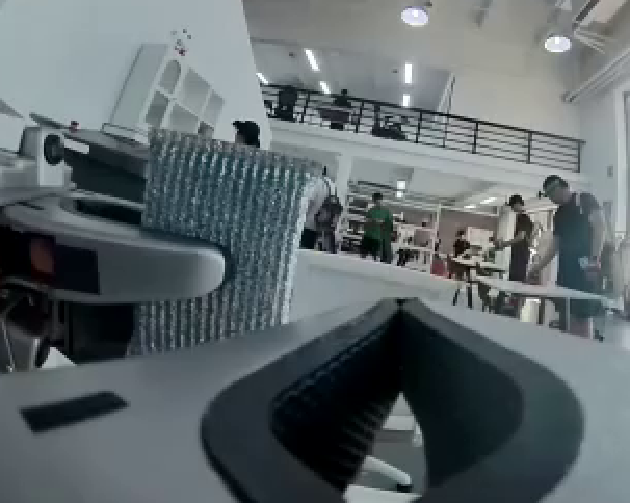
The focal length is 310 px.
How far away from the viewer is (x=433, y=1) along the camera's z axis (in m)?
4.275

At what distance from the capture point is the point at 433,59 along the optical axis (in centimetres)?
473.6

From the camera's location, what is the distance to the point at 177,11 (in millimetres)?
1968

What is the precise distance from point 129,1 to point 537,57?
6.762 m

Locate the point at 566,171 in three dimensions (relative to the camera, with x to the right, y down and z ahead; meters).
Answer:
(4.851, -1.265, 4.662)

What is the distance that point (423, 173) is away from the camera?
5771mm

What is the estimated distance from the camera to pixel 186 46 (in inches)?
86.82

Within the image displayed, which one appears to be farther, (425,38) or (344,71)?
(344,71)

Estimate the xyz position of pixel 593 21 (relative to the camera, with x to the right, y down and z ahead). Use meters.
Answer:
(4.609, -3.609, 2.832)

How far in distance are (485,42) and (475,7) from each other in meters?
0.773

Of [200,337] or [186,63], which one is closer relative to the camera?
[200,337]

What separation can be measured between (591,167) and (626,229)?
1.459 metres

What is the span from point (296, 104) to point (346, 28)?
1.868m

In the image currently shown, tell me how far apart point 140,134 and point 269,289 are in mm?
2386

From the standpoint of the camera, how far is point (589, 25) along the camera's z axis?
295.8cm

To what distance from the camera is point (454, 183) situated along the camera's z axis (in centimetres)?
570.4

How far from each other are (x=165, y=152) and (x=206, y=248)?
0.050 m

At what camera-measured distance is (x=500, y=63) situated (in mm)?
4498

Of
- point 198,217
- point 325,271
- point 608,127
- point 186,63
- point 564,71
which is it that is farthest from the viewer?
point 564,71

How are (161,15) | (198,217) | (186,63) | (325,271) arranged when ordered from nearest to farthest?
(198,217) < (325,271) < (161,15) < (186,63)

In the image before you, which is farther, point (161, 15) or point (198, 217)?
point (161, 15)

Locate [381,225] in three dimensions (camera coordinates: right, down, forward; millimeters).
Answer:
(1056, -393, 5017)

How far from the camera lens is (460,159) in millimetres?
5243
